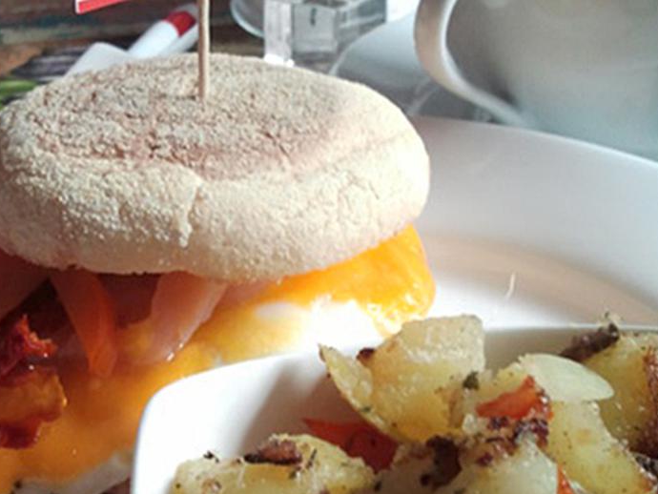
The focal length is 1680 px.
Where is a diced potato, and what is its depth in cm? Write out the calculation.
Pixel: (412, 375)
Endpoints: (351, 403), (483, 340)
Apparent span = √((483 − 351)² + (403 − 340)²) = 146 px
Actual span ≈ 2.5 cm
Depth = focal length × actual span / apparent span = 1680 × 2.5 / 146 = 28.8 cm
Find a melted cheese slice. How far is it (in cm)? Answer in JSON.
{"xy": [211, 346], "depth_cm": 34.6}
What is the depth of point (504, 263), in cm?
40.2
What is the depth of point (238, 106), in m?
0.361
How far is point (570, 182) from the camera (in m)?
0.409
